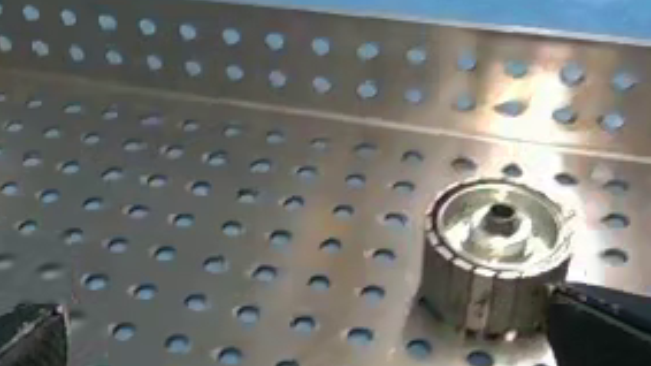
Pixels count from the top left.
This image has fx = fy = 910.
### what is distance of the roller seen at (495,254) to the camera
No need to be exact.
~8 inches

